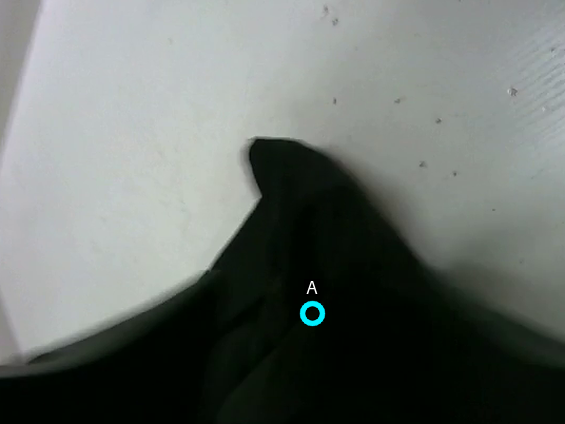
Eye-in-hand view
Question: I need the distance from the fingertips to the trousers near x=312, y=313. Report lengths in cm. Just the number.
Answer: 5.1

